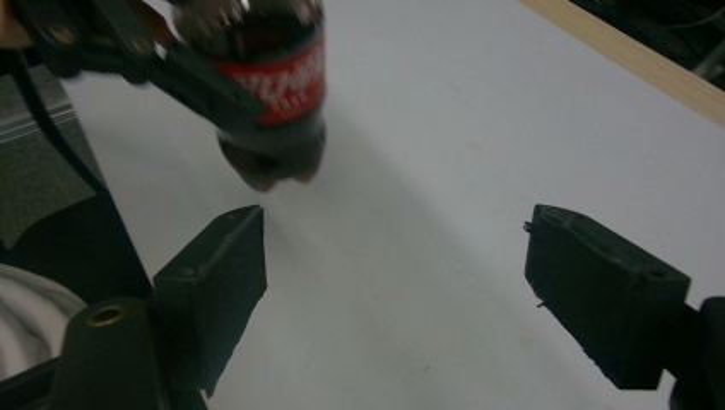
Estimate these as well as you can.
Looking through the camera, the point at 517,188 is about 30.9 cm away.
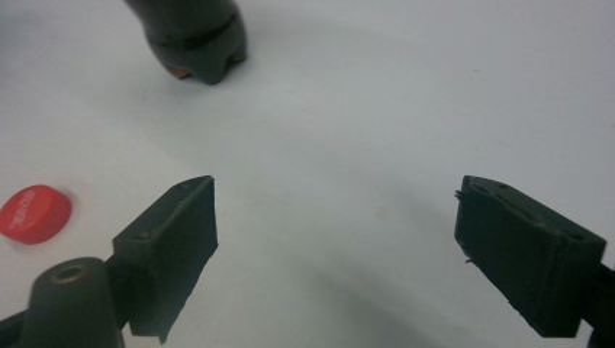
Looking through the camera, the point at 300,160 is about 17.3 cm away.
